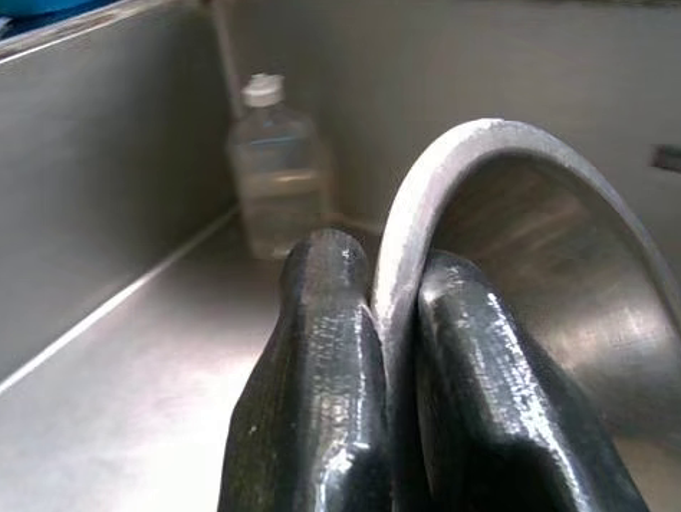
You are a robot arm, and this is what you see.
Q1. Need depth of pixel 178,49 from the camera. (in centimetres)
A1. 49.6 centimetres

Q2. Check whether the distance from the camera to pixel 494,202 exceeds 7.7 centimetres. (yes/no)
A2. Yes

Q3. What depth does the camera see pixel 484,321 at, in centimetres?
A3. 7.1 centimetres

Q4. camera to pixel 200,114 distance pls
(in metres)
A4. 0.532 metres

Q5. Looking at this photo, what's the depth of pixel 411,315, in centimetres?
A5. 8.2 centimetres

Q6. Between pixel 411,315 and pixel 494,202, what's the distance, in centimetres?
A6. 7.2 centimetres

